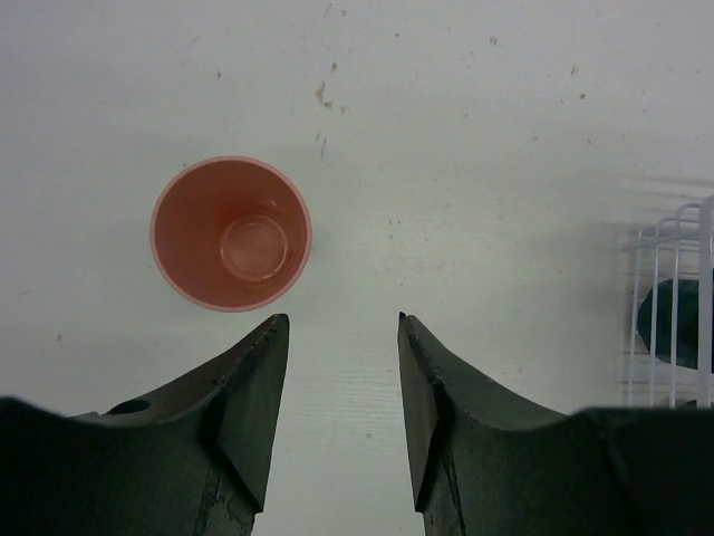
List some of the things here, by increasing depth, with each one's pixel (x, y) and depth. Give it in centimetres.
1. orange plastic cup: [229, 233]; 37.2 cm
2. white wire rack: [678, 247]; 45.2 cm

